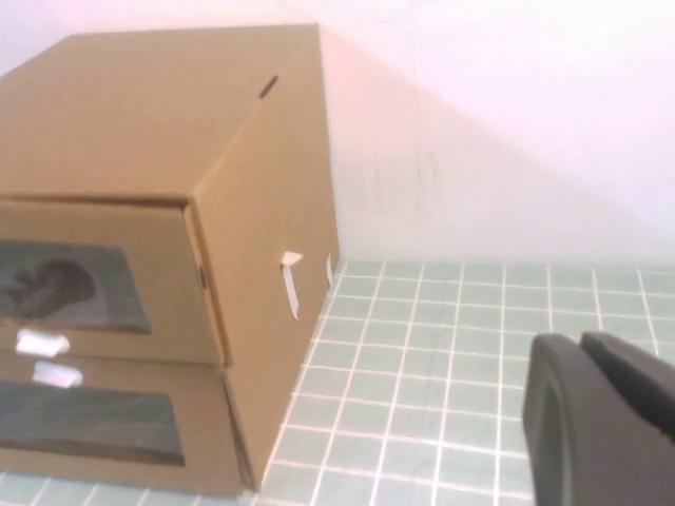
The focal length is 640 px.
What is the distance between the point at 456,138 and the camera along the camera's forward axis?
694 millimetres

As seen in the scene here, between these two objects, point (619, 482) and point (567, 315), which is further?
point (567, 315)

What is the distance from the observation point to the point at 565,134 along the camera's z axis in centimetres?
66.7

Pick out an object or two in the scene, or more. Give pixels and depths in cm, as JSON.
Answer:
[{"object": "pale wall", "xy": [506, 128], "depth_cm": 67.6}, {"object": "white strip", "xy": [290, 284], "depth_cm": 59.9}]

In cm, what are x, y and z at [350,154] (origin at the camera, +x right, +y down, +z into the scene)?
(2.5, -12.2, 73.1)

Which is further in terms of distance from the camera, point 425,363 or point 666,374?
point 425,363

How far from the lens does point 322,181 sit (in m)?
0.701

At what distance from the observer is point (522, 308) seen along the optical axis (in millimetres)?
702

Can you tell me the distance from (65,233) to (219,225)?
96 mm

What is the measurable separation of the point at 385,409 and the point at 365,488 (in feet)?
0.290

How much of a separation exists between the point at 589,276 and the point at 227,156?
48.7cm

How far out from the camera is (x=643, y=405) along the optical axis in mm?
84

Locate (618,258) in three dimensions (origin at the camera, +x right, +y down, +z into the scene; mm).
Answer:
(334, -2, 741)

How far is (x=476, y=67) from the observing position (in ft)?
2.120

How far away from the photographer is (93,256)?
16.34 inches

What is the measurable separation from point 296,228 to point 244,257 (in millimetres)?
142

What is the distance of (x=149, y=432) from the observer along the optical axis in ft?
1.703

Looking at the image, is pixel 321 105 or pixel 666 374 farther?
pixel 321 105
